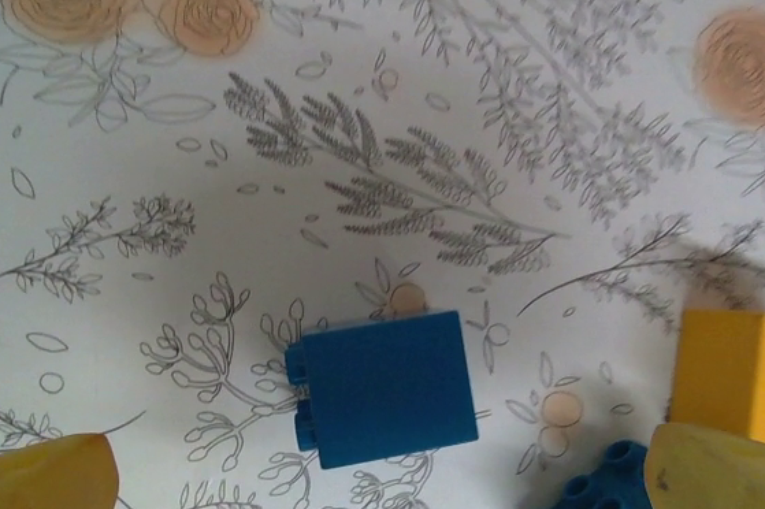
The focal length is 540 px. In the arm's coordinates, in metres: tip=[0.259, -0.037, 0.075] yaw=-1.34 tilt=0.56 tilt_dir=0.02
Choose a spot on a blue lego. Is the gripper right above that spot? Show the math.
Blue lego: at (387, 382)
Spot straight below the gripper: (360, 418)
Gap right in the image: about 0.007 m
Gap up in the image: about 0.009 m
Image right, in the arm's axes = (cos(yaw), sin(yaw)) = (cos(-1.34), sin(-1.34)) = (0.229, -0.973)
Image up, in the arm's axes = (-sin(yaw), cos(yaw)) = (0.973, 0.229)
Move = gap right * image right + gap up * image up = 0.007 * (0.229, -0.973) + 0.009 * (0.973, 0.229) = (0.010, -0.005) m
Goal = tip + move = (0.259, -0.037) + (0.010, -0.005) = (0.269, -0.042) m
Length of the move = sqrt(0.010^2 + (-0.005)^2) = 0.011 m
Lined up (within 0.02 m)? 0.011 < 0.02, so yes
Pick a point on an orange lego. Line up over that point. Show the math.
Orange lego: at (738, 383)
Spot straight below the gripper: (360, 418)
Gap right in the image: about 0.102 m
Gap up in the image: about 0.006 m
Image right, in the arm's axes = (cos(yaw), sin(yaw)) = (cos(-1.34), sin(-1.34)) = (0.229, -0.973)
Image up, in the arm's axes = (-sin(yaw), cos(yaw)) = (0.973, 0.229)
Move = gap right * image right + gap up * image up = 0.102 * (0.229, -0.973) + 0.006 * (0.973, 0.229) = (0.029, -0.098) m
Goal = tip + move = (0.259, -0.037) + (0.029, -0.098) = (0.288, -0.135) m
Length of the move = sqrt(0.029^2 + (-0.098)^2) = 0.102 m
Already lined up (within 0.02 m)? 0.102 >= 0.02, so no
